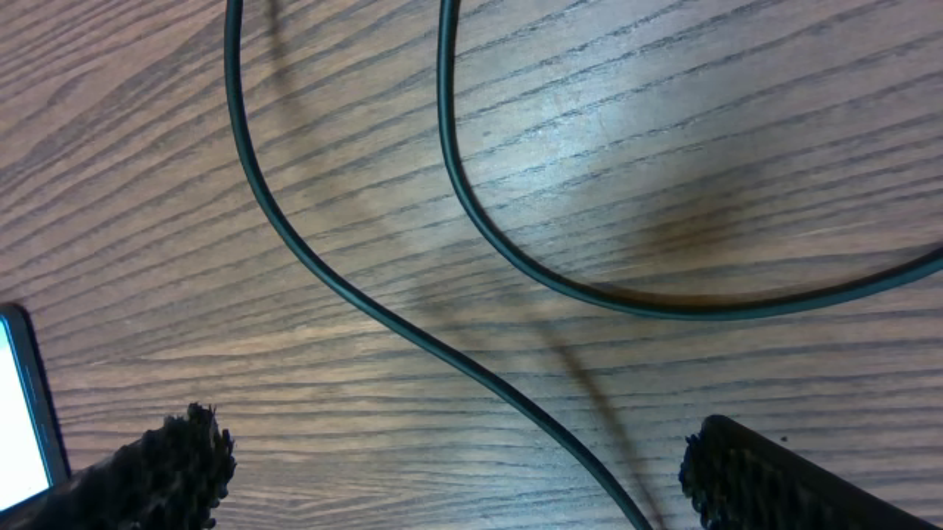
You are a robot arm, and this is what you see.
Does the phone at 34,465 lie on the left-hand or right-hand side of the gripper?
left
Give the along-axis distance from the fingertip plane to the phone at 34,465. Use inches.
3.8 inches
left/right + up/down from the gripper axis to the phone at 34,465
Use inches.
left: 8.3 inches; down: 4.5 inches
